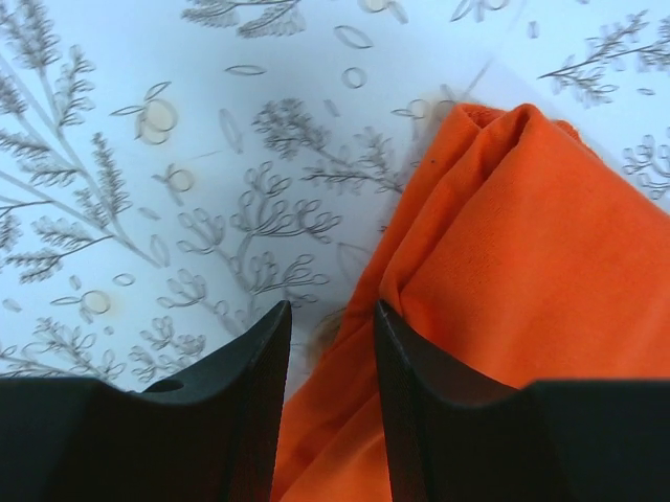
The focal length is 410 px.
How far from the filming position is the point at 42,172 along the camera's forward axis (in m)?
0.13

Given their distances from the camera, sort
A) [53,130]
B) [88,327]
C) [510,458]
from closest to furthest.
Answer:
[510,458], [53,130], [88,327]

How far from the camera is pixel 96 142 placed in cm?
12.5

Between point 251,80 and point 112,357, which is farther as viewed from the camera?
point 112,357

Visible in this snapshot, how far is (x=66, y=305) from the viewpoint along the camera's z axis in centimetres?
14.3

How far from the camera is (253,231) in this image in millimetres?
141

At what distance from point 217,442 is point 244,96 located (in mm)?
101

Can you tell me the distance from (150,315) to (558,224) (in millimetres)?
143

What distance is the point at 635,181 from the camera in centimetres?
14.9

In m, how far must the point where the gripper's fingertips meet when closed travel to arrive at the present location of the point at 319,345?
0.02

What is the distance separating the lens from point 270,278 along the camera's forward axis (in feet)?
0.48

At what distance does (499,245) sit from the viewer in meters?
0.13

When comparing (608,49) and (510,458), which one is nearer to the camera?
(510,458)

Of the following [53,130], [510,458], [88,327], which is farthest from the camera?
[88,327]

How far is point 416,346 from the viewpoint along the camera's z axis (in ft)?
0.33

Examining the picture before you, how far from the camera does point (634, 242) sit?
0.14 metres

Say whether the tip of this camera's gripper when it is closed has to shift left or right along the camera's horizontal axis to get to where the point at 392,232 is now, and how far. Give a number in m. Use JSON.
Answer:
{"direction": "right", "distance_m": 0.021}

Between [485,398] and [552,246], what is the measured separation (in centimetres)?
8.4

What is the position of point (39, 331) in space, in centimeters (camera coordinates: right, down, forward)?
(-10.6, 2.7, 14.6)

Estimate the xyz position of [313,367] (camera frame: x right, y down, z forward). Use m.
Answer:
(-0.009, 0.044, 0.163)

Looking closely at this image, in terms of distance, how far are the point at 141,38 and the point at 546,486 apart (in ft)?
0.45

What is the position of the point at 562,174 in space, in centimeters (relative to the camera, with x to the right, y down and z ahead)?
(7.1, -2.5, 12.7)

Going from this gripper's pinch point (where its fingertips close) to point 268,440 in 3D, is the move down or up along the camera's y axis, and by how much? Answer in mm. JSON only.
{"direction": "down", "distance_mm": 25}

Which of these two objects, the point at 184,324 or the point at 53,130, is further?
the point at 184,324

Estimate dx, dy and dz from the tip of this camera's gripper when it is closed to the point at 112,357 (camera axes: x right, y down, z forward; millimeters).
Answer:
(-82, 19, 3)

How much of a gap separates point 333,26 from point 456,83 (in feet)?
0.14

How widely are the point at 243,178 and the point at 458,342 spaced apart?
9.0 cm
